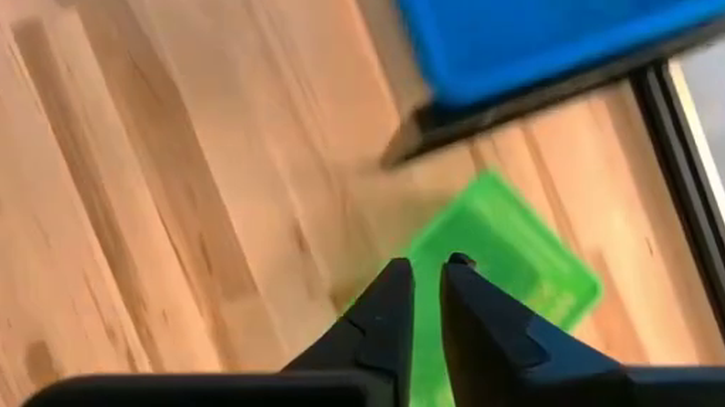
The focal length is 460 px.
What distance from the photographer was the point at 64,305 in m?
0.326

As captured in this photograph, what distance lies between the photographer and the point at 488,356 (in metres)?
0.070

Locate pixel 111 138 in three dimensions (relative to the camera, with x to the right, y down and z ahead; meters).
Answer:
(-0.175, -0.046, 0.329)

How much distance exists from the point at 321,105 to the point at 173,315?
0.182m

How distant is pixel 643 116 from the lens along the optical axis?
1.143 feet

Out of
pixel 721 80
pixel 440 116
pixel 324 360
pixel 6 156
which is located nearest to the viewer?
pixel 324 360

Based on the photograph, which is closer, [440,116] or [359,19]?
[440,116]

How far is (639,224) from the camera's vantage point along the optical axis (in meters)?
0.350

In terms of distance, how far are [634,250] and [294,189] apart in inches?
10.53

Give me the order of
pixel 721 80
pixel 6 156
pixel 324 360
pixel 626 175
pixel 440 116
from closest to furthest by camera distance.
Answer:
pixel 324 360 → pixel 440 116 → pixel 6 156 → pixel 626 175 → pixel 721 80

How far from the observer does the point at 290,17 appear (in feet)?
1.104

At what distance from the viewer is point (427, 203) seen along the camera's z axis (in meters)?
0.342

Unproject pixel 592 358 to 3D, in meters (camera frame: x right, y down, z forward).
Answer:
(0.031, 0.021, 0.061)

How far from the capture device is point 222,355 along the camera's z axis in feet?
1.090

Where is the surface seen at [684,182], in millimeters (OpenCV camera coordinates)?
(245, -16, 335)

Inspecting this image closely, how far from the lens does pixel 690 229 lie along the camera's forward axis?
34.7 cm

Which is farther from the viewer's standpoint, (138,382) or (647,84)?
(647,84)

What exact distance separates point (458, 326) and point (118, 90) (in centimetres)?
32.4

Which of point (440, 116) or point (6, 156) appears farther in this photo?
point (6, 156)

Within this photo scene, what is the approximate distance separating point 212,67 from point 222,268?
14.4 cm

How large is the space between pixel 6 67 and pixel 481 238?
354 mm

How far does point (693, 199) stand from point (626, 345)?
4.87 inches

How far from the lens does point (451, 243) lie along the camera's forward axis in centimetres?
33.9
